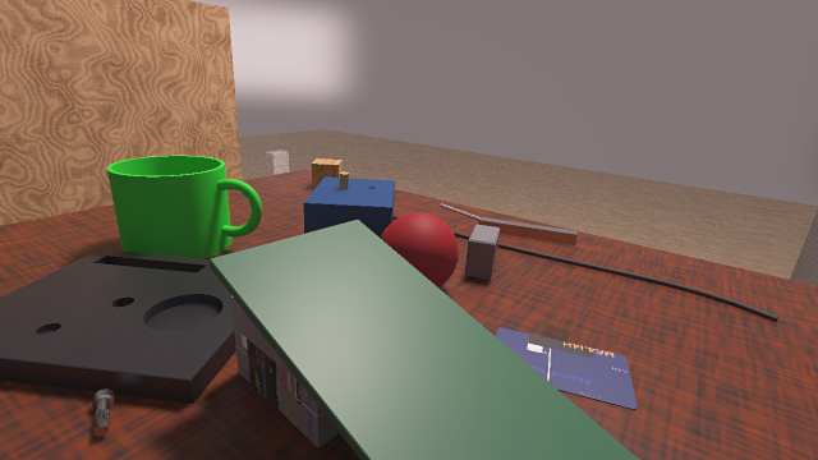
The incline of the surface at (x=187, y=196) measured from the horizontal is 90°.
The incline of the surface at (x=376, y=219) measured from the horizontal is 90°.
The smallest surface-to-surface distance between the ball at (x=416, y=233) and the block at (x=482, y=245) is 2 centimeters.
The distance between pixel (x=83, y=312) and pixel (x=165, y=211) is 11 centimeters.
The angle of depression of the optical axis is 20°.
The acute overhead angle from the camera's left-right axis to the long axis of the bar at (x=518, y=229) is 18°.
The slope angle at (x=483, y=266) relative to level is 90°.
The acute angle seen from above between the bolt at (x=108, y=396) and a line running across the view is 59°.
